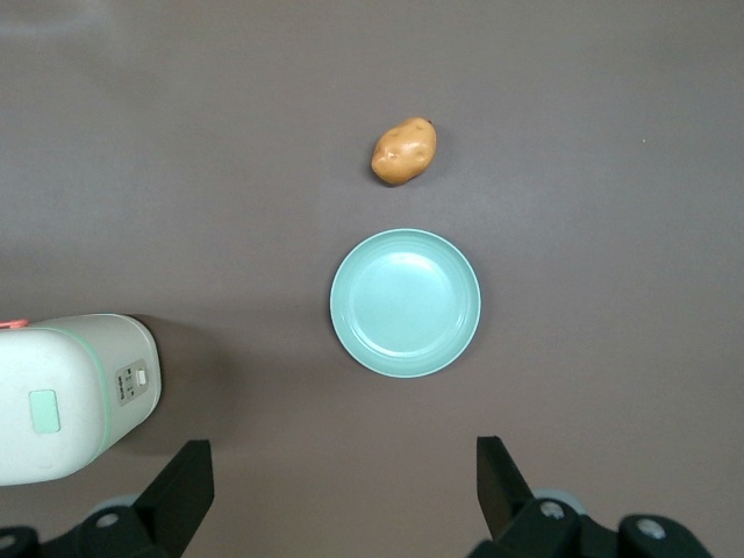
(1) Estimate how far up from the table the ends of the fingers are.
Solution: The tips are 46 cm up.
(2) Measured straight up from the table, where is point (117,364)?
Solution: It's 12 cm up.
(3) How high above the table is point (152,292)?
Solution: Its height is 0 cm.
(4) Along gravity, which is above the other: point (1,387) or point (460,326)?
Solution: Point (1,387) is higher.
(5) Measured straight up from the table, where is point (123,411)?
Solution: Its height is 12 cm.
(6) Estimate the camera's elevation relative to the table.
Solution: It's 61 cm up.
